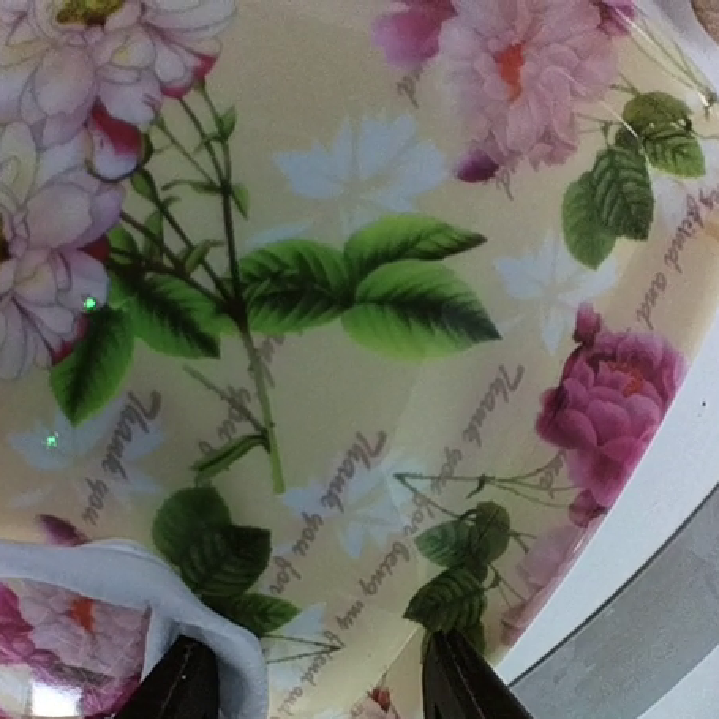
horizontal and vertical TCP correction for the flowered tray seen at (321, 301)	left by 0.3cm / up by 6.3cm
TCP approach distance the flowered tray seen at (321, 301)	1.5cm
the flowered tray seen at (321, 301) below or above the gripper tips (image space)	above
